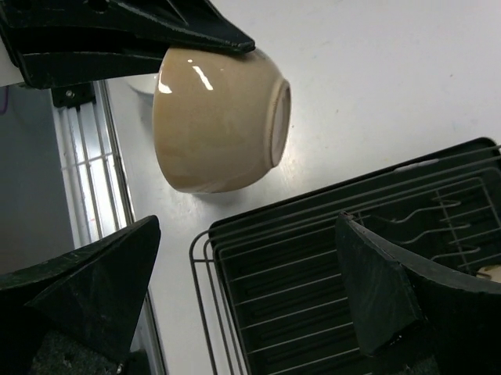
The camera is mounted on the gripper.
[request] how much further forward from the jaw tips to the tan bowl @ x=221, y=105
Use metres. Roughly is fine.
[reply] 0.05
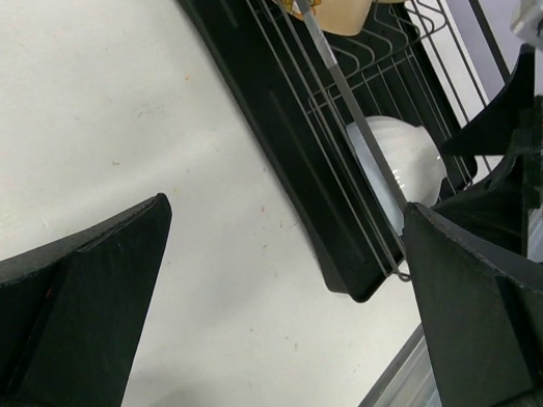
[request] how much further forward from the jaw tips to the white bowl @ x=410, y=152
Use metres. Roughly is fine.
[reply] 0.15
